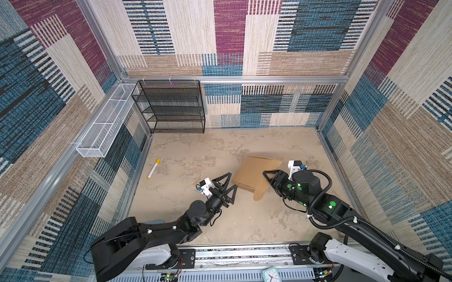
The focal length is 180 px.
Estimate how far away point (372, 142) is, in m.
0.83
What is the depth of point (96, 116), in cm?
74.1
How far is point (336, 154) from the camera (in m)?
1.12
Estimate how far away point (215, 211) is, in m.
0.67
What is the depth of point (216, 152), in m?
1.13
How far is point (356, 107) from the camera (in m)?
0.93
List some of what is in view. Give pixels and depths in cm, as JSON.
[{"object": "black wire mesh shelf", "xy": [169, 106], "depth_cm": 112.6}, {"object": "white wire mesh basket", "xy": [98, 140], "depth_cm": 71.8}]
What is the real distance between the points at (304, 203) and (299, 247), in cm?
32.5
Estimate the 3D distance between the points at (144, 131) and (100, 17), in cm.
64.3
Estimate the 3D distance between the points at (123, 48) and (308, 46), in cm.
88.8
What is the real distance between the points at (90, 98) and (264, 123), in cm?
98.1
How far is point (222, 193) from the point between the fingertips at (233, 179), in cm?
10.2
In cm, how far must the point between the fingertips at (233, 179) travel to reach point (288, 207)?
23.8
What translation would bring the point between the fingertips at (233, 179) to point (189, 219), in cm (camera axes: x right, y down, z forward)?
-14.5, 9.5, -16.7
